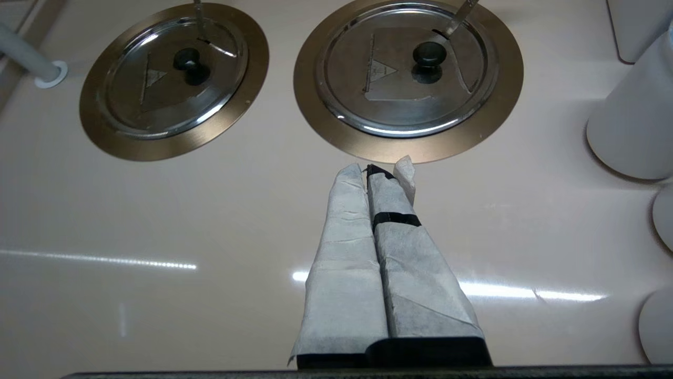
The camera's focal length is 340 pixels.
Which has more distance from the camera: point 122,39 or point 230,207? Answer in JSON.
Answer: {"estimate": "point 122,39"}
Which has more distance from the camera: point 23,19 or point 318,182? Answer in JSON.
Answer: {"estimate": "point 23,19"}
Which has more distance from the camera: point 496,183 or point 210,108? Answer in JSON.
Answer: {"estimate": "point 210,108"}
